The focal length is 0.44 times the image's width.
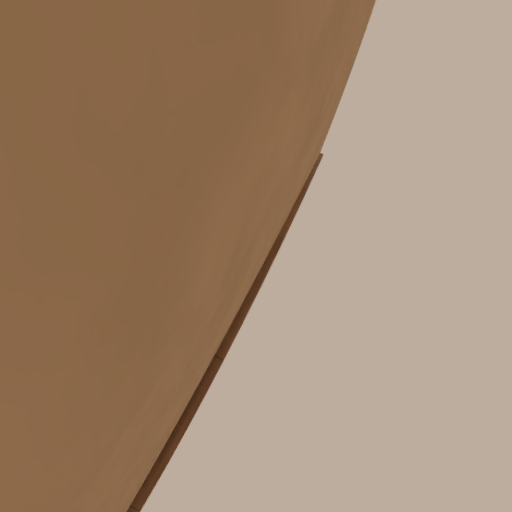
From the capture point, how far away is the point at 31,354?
0.063 metres

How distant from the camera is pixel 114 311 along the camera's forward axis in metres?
0.131

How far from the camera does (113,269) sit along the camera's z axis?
0.380 ft

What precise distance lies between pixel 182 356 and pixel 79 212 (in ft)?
1.214

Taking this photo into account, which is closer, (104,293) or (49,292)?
(49,292)

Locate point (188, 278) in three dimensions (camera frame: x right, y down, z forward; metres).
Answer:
(-0.077, 0.026, 0.250)

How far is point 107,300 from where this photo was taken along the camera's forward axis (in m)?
0.119

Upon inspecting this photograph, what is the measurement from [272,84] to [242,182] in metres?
0.131

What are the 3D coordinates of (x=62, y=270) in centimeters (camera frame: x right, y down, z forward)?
(-8.9, 0.7, 7.7)

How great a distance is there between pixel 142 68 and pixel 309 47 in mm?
328

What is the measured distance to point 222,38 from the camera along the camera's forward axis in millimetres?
93

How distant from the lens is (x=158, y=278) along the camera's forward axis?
179 millimetres

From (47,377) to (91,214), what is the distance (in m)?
0.097

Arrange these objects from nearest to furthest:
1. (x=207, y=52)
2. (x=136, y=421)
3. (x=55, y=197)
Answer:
(x=55, y=197) < (x=207, y=52) < (x=136, y=421)

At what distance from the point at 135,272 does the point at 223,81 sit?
149 millimetres

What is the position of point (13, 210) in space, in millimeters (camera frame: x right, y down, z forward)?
(-82, -15, 43)

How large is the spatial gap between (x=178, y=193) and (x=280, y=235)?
1421mm

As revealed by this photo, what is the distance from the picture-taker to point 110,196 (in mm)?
91

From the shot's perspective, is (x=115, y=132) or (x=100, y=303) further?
(x=100, y=303)

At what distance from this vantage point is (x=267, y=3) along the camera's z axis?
0.319ft

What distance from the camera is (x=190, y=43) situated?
77mm

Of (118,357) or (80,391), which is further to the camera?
(118,357)

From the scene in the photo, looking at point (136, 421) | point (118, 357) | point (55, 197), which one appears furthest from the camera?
point (136, 421)
